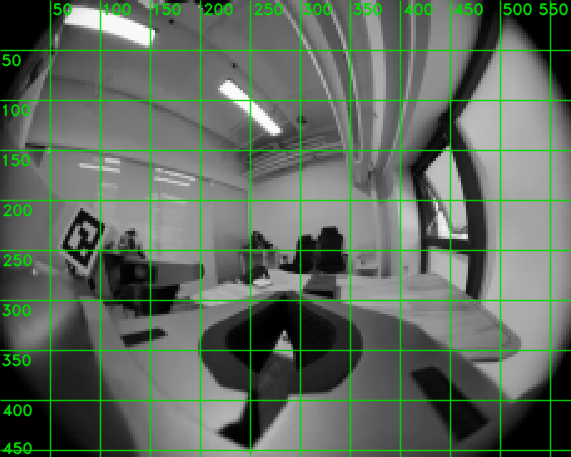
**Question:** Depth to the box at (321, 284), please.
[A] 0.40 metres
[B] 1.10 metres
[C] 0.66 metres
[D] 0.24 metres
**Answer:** [C] 0.66 metres

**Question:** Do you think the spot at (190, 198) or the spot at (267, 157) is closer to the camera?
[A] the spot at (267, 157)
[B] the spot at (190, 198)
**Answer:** [B] the spot at (190, 198)

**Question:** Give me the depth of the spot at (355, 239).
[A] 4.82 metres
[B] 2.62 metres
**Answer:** [B] 2.62 metres

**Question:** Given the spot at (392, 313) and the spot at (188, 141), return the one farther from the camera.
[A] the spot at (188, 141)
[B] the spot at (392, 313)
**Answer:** [A] the spot at (188, 141)

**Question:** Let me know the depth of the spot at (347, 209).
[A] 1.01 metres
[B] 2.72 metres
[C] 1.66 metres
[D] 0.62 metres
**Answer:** [B] 2.72 metres

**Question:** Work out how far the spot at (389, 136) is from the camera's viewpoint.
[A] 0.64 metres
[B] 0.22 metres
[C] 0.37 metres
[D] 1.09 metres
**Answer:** [D] 1.09 metres

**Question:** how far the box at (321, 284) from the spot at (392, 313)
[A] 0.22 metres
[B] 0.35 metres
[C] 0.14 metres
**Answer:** [B] 0.35 metres

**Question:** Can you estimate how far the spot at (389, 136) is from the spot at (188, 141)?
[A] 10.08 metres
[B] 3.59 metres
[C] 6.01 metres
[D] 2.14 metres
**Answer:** [B] 3.59 metres

